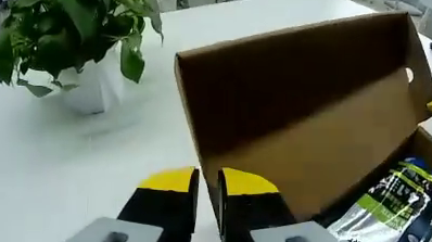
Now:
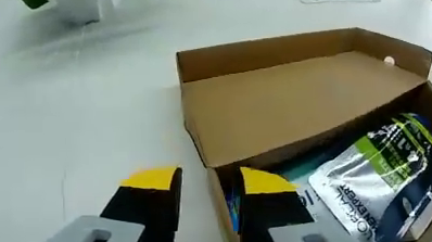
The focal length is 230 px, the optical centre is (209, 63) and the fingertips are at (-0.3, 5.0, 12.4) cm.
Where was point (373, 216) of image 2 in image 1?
out of view
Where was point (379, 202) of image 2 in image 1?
out of view
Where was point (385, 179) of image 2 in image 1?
[389, 224]
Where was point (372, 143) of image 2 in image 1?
[373, 197]
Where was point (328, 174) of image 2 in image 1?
[336, 232]
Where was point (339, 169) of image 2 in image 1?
[345, 226]
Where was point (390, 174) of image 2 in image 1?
[393, 219]
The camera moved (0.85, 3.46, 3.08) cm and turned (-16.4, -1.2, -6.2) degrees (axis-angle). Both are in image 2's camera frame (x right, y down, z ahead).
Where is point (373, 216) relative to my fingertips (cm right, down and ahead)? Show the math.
Match in image 1: out of view, so can't triangulate
Depth ≈ 13.0 cm
Right of the camera ≈ 14.7 cm
Down from the camera ≈ 13.8 cm
From the fingertips = (right, down, depth) - fingertips = (14.7, 13.8, 13.0) - (-0.3, 5.0, 12.4) = (15.0, 8.8, 0.6) cm
Is that point where the fingertips would close? no
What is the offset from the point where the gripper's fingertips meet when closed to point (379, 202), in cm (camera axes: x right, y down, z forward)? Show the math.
Match in image 1: out of view, so can't triangulate
Depth ≈ 13.8 cm
Right of the camera ≈ 15.7 cm
Down from the camera ≈ 12.9 cm
From the fingertips = (right, down, depth) - fingertips = (15.7, 12.9, 13.8) - (-0.3, 5.0, 12.4) = (16.0, 7.9, 1.4) cm
Is that point where the fingertips would close? no
